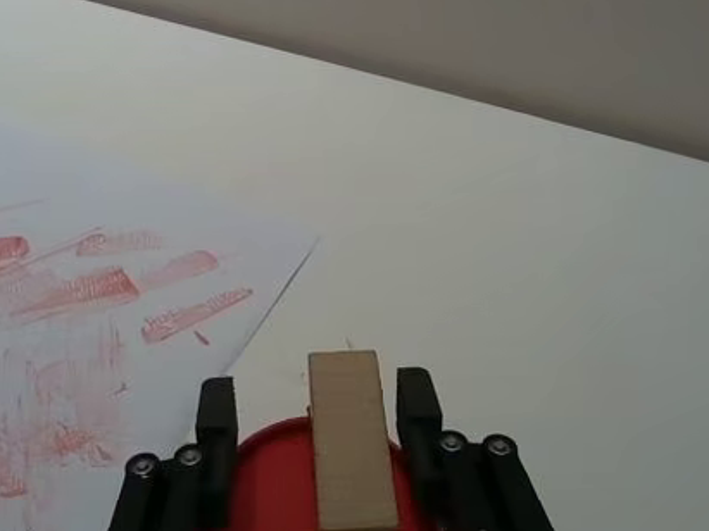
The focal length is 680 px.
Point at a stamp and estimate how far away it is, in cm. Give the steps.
Pixel: (351, 440)
Opposite edges: (314, 447), (389, 441)
Size in pixels = sqrt((389 - 314)**2 + (447 - 441)**2) = 75 px
Actual size ~ 1.7 cm
Depth = focal length * actual size / size in pixels = 680 * 1.7 / 75 = 15.4 cm
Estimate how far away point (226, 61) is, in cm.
35.4
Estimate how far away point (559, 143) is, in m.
0.31
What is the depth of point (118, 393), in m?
0.22
